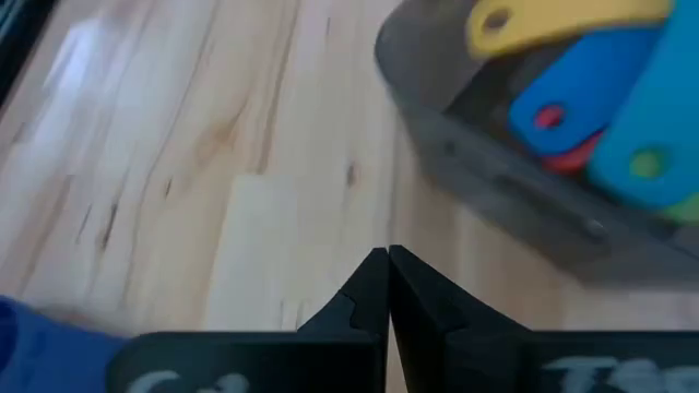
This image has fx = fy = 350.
1. What's the range from the camera to the spot at [667, 146]?
(A) 2.5 cm
(B) 1.2 cm
(C) 5.1 cm
(D) 10.4 cm
D
2. So how far is the spot at [110, 221] from the spot at [667, 146]?
(A) 97.8 cm
(B) 51.9 cm
(C) 14.6 cm
(D) 27.5 cm
D
3. the spot at [179, 250] vs the spot at [215, 62], which is further away
(A) the spot at [179, 250]
(B) the spot at [215, 62]
B
4. How far away does the spot at [107, 286] sit from the point where this was shot?
(A) 7.4 cm
(B) 12.3 cm
(C) 4.5 cm
(D) 20.5 cm
D
5. What is the distance between the camera and the spot at [240, 323]?
(A) 8.2 cm
(B) 12.2 cm
(C) 5.5 cm
(D) 18.0 cm
D
6. How far is the spot at [240, 323] away from the spot at [107, 286]?
(A) 9.0 cm
(B) 17.0 cm
A
7. What's the camera's distance to the spot at [110, 221]?
(A) 22.2 cm
(B) 228.4 cm
(C) 105.0 cm
(D) 48.3 cm
A
